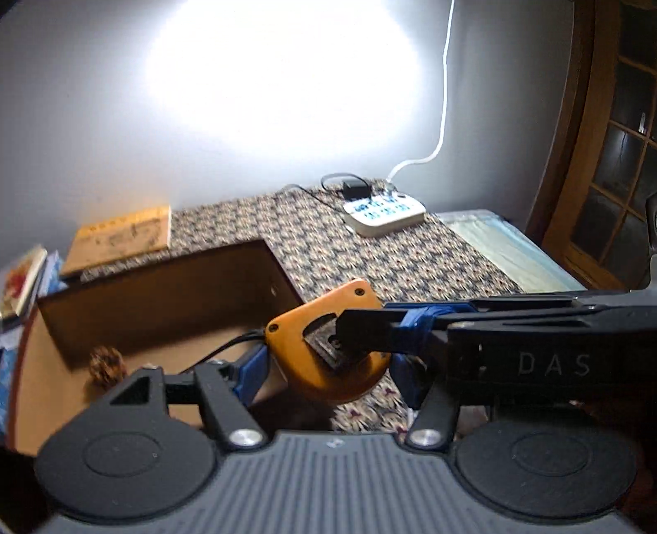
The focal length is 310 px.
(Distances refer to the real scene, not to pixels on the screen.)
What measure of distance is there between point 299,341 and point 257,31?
25.62 inches

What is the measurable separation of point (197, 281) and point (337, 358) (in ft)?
0.931

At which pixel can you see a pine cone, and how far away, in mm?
[107,364], 274 mm

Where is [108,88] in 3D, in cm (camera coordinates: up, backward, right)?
(36.8, -42.9, -45.4)

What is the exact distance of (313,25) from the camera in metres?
0.522

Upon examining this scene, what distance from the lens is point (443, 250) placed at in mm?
557

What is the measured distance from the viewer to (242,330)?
0.380m

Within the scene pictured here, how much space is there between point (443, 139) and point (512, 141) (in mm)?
386

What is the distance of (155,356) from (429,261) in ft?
1.501

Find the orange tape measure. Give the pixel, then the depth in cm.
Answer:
(328, 350), 13.3 cm

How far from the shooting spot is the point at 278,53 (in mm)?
542

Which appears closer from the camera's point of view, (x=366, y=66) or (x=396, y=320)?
(x=396, y=320)

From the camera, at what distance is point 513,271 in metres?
0.721

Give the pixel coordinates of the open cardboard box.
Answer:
[163,296]

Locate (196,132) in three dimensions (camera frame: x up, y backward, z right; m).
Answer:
(0.289, -0.576, -0.284)

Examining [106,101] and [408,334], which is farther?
[106,101]

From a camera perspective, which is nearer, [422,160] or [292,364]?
[292,364]

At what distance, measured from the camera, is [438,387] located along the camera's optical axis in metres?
0.080

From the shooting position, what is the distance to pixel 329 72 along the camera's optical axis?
0.606 metres

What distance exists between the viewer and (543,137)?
1.023 metres
